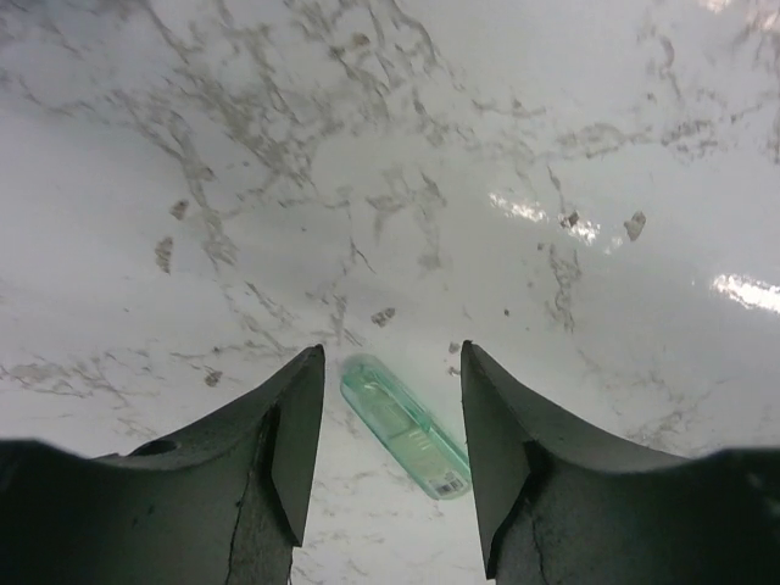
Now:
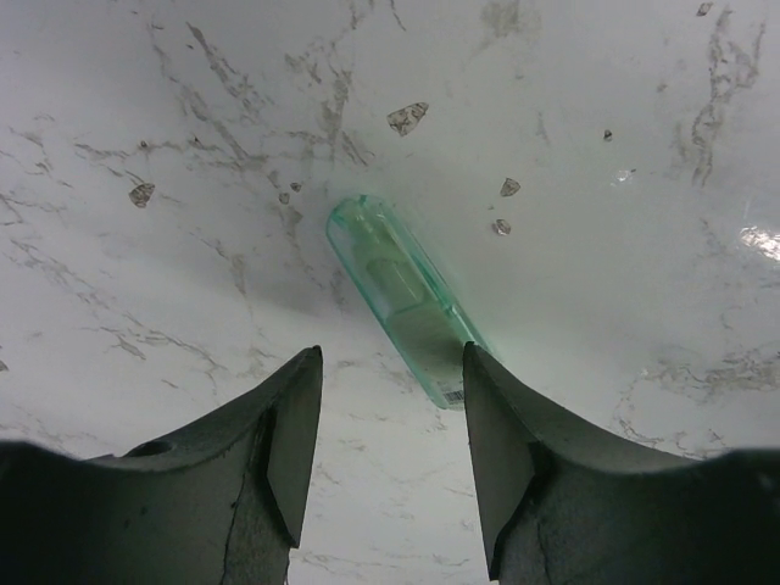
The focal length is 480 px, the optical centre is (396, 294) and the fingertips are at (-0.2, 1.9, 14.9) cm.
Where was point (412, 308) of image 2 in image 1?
[403, 433]
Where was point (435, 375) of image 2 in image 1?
[427, 476]
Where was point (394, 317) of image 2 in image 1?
[392, 439]
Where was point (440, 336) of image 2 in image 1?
[425, 447]
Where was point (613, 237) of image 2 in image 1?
[527, 367]
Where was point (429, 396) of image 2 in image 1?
[425, 492]
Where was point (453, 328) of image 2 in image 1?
[433, 441]
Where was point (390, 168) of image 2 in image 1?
[376, 346]
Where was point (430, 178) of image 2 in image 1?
[403, 348]
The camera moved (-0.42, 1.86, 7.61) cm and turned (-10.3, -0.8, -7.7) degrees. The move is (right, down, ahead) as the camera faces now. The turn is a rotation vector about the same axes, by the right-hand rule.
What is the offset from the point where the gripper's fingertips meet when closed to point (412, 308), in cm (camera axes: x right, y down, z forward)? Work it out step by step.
Same point in image 1: (403, 433)
Lens distortion: small
Without the rotation = (403, 433) rotated by (10.3, 0.8, 7.7) degrees = (397, 344)
Shift in y = 344 − 308 = 36 px
Pixels from centre = 344 − 294 = 50 px
Depth = (focal length × move down − pixels from centre × move ahead) ÷ shift = (480 × 1.86 − 50 × 7.61) ÷ 36 = (892.8 − 380.5) ÷ 36 = 512.3 ÷ 36 = 14.2 cm
Right of the camera = (x − centre x) × depth ÷ focal length = (412 − 396) × 14.2 ÷ 480 = 0.5 cm
Down from the camera = (y − centre y) × depth ÷ focal length = (308 − 294) × 14.2 ÷ 480 = 0.4 cm
Offset = (right, down, depth) − fingertips = (0.5, 0.4, 14.2) − (-0.2, 1.9, 14.9) = (0.7, -1.5, -0.7) cm
Between the fingers? maybe
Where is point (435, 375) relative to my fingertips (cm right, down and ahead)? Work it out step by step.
Same point in image 1: (427, 476)
Lens distortion: small
Without the rotation = (427, 476) rotated by (10.3, 0.8, 7.7) degrees = (414, 386)
Shift in x = 414 − 435 = -21 px
Pixels from centre = 414 − 396 = 18 px
Depth = (focal length × move right − pixels from centre × move ahead) ÷ shift = (480 × (-0.42) − 18 × 7.61) ÷ (-21) = (-201.6 − 136.98) ÷ (-21) = -338.58 ÷ (-21) = 16.1 cm
Right of the camera = (x − centre x) × depth ÷ focal length = (435 − 396) × 16.1 ÷ 480 = 1.3 cm
Down from the camera = (y − centre y) × depth ÷ focal length = (375 − 294) × 16.1 ÷ 480 = 2.7 cm
Offset = (right, down, depth) − fingertips = (1.3, 2.7, 16.1) − (-0.2, 1.9, 14.9) = (1.5, 0.8, 1.2) cm
Between the fingers? maybe
